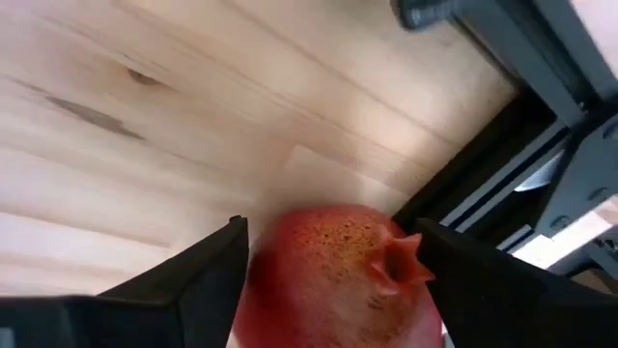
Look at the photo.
| the dark frame rail at (x=502, y=165) depth (from camera) (centimetres) | 13.2 |
| measured distance the dark frame rail at (x=502, y=165) to the point at (x=513, y=195) (centimetres) | 4.8 |
| distance the point at (x=568, y=55) to the point at (x=524, y=98) (centimetres) | 2.9 |
| the point at (x=558, y=166) z distance from camera (centimetres) | 13.8 |
